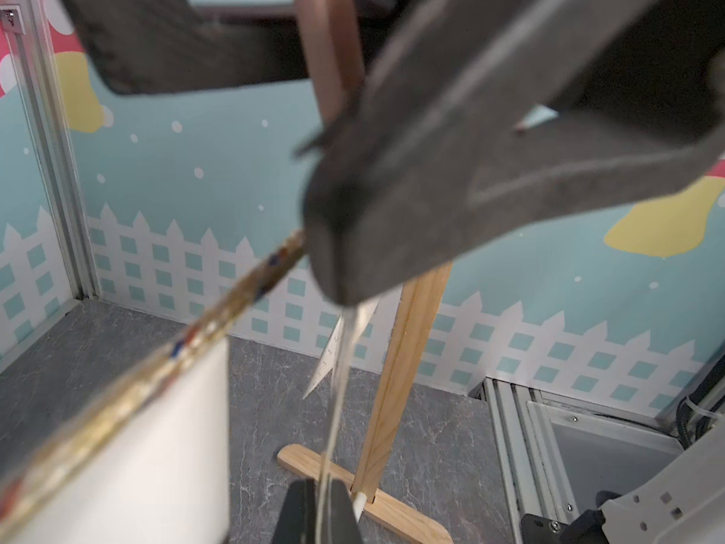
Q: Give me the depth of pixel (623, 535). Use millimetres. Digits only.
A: 359
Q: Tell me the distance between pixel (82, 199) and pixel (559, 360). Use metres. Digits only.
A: 0.802
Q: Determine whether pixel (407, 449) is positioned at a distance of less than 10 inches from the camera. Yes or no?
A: no
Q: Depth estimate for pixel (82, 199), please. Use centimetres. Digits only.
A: 60.6
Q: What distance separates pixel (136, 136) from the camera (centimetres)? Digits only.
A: 54.3
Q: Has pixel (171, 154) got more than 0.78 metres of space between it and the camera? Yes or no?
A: no
